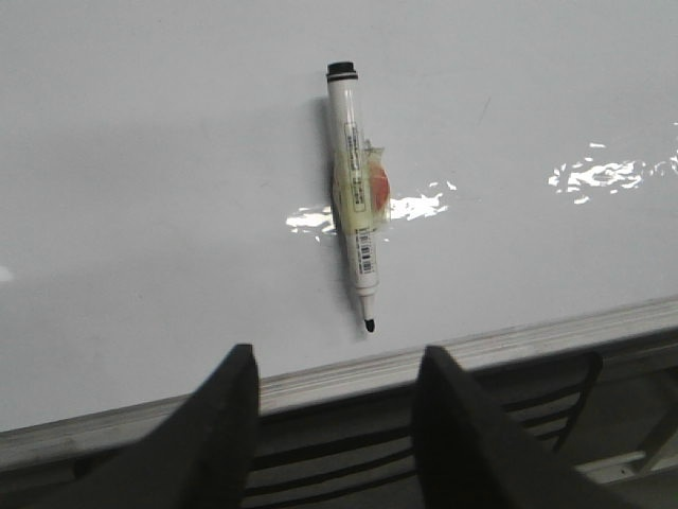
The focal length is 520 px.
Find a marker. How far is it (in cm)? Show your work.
Pixel: (352, 190)
Opposite edges: (344, 61), (360, 303)
Size in pixels = √((360 - 344)² + (303 - 61)²) = 243 px
Real size ≈ 12.3 cm
Distance = focal length · real size / size in pixels = 520 · 12.3 / 243 = 26.3 cm
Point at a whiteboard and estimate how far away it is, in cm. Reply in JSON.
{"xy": [167, 239], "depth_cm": 27.4}
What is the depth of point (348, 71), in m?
0.245
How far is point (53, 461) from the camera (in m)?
0.277
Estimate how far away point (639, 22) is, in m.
0.297
